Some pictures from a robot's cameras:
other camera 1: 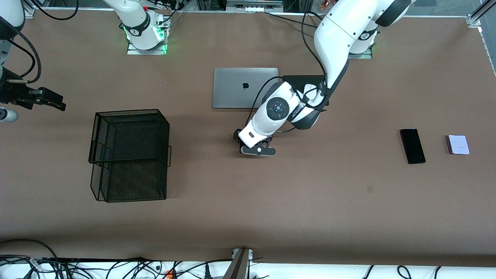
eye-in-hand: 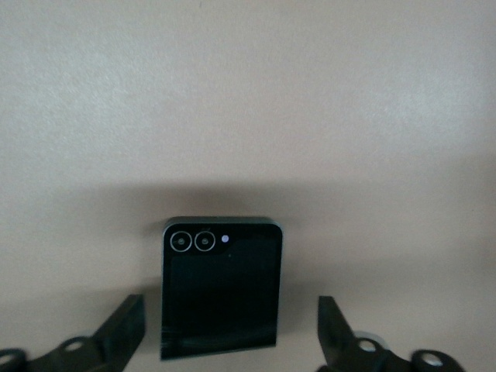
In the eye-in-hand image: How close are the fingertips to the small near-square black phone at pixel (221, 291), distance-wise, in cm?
1 centimetre
